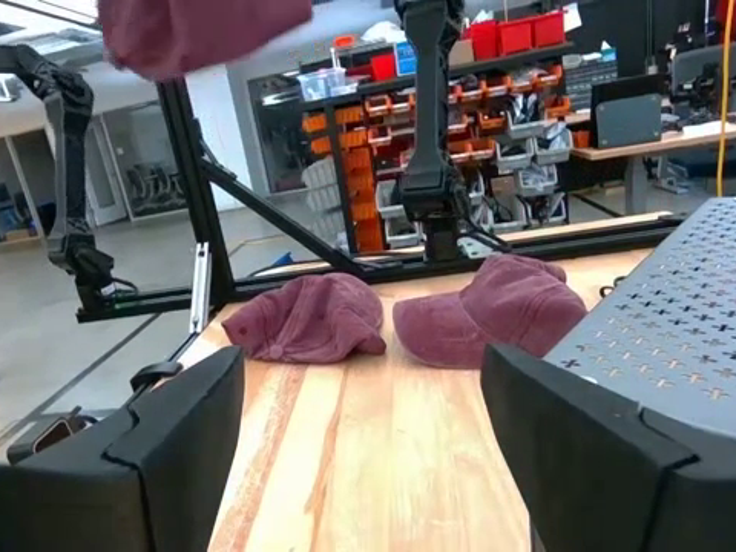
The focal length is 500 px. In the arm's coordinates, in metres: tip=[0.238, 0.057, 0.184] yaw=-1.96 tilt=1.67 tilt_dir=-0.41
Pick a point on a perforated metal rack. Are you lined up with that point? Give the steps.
Perforated metal rack: pixel (687, 342)
Going straight down, the gripper lands: below the image
Error right in the image ≈ 0.136 m
Error up in the image ≈ 0.091 m
Image right, in the arm's axes = (cos(yaw), sin(yaw)) = (cos(-1.96), sin(-1.96)) = (-0.379, -0.925)
Image up, in the arm's axes = (-sin(yaw), cos(yaw)) = (0.925, -0.379)
Move = error right × image right + error up × image up = 0.136 × (-0.379, -0.925) + 0.091 × (0.925, -0.379) = (0.033, -0.160) m
Target = tip + move = (0.238, 0.057) + (0.033, -0.160) = (0.271, -0.103) m
Distance to move = √(0.033² + (-0.160)²) = 0.163 m
Lined up (within 0.02 m)? 0.163 ≥ 0.02, so no
